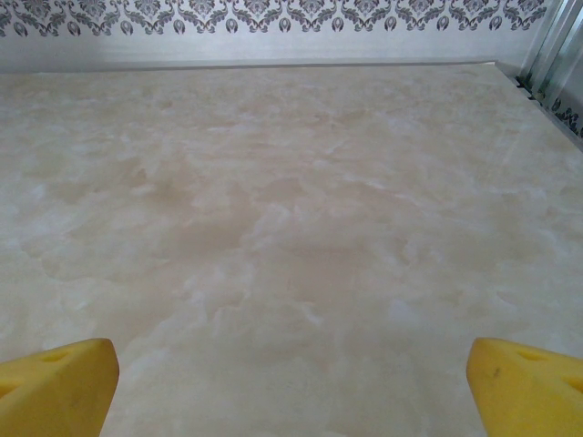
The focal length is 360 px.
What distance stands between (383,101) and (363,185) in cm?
13.6

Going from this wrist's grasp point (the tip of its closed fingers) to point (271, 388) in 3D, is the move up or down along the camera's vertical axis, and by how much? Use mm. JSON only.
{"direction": "down", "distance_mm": 44}

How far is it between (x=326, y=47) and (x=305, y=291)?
12.86 inches

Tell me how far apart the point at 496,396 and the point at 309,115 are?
30.2cm

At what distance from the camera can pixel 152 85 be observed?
392 millimetres

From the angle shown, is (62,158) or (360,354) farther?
(62,158)

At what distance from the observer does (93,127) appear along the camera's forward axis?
0.332 meters

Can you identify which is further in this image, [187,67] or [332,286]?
[187,67]

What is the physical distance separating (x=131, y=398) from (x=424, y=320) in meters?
0.153

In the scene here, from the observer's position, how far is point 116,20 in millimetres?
394

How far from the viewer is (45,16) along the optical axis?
1.280 ft

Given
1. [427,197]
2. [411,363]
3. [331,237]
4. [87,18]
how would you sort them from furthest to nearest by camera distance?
1. [87,18]
2. [427,197]
3. [331,237]
4. [411,363]

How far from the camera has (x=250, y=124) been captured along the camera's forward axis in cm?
33.4

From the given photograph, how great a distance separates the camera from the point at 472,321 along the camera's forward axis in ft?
0.634

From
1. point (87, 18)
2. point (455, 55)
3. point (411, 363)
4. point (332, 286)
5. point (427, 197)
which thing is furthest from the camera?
point (455, 55)

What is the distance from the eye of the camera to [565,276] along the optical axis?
0.214m

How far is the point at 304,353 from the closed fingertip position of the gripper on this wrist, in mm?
94

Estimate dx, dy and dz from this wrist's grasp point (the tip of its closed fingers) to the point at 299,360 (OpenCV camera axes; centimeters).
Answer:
(0.3, 3.4, 8.6)

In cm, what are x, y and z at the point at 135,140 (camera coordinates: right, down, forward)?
(-13.9, -7.3, 31.7)

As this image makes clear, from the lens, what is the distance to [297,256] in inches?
8.87

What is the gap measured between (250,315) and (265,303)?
0.011 meters

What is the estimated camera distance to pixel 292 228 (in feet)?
0.793

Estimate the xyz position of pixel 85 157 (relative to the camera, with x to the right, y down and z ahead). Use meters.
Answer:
(-0.174, -0.055, 0.300)

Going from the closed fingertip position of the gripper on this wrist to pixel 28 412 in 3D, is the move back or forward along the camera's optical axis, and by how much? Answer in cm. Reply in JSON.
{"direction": "back", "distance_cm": 2.9}

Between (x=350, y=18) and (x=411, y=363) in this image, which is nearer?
(x=411, y=363)

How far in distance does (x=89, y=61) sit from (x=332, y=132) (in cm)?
31.6

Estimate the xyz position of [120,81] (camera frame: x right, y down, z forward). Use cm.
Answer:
(-19.2, -15.8, 39.9)
